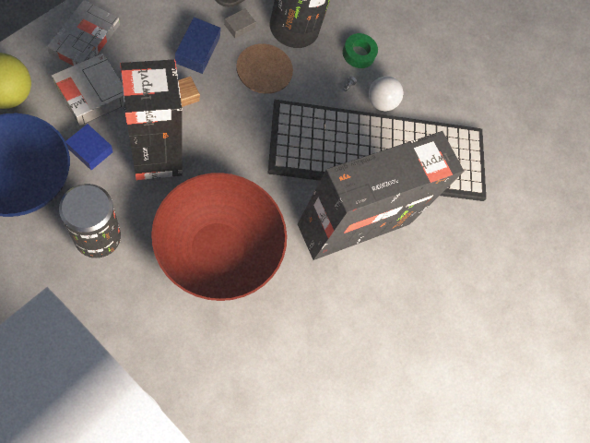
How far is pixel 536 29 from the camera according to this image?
1.164 meters

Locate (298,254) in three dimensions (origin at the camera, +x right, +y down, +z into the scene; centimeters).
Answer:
(0.5, 5.0, 92.8)

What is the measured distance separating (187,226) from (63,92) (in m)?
0.279

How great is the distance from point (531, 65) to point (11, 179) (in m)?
0.908

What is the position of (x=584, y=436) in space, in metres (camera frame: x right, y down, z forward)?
(0.425, 0.314, 0.908)

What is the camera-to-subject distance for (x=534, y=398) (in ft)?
3.001

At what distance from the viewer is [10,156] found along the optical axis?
2.941ft

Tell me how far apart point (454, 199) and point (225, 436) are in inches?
20.20

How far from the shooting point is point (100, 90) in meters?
0.932

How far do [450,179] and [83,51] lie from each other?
59.8 centimetres

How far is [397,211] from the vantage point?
2.795 ft

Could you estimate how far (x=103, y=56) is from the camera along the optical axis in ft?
3.127

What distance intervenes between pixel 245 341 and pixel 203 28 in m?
0.511

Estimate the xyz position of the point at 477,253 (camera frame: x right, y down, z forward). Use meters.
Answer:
(0.289, 0.051, 0.981)

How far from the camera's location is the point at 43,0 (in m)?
1.835

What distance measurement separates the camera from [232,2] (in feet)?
3.458

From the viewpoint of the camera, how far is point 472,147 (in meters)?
1.028
